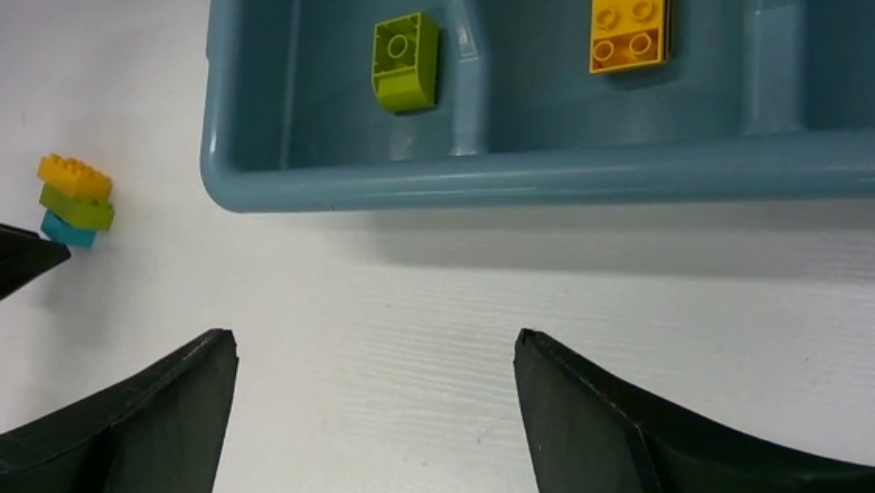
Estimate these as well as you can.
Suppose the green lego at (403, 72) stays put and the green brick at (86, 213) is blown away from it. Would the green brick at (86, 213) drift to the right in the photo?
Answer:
no
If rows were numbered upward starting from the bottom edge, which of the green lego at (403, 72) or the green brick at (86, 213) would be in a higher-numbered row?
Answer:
the green lego
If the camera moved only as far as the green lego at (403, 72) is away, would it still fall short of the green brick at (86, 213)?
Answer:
yes
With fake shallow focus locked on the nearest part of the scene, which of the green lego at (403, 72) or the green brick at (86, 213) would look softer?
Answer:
the green brick
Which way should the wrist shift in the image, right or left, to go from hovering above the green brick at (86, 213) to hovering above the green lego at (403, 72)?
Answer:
right
